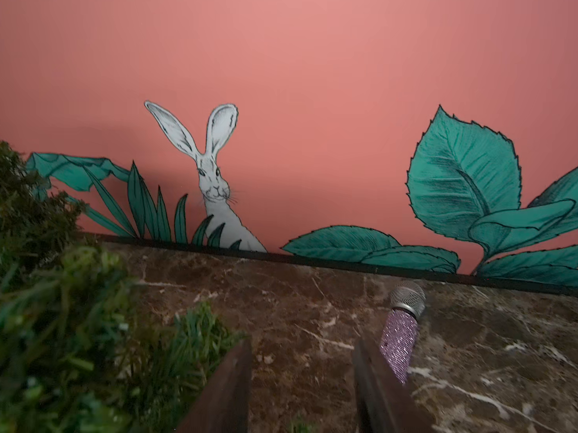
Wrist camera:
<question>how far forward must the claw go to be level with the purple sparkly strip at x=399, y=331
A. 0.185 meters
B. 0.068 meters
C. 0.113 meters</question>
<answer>A</answer>
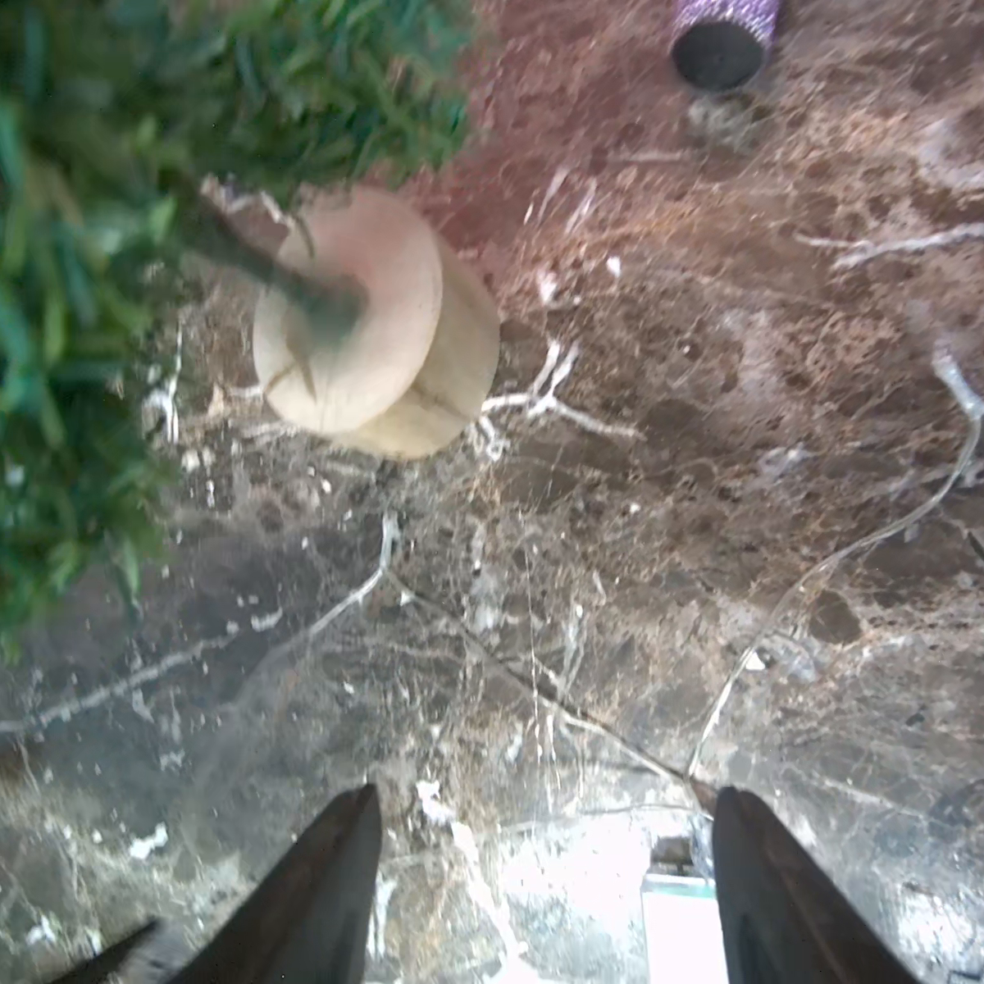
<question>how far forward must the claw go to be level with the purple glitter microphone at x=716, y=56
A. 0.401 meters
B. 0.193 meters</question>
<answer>B</answer>
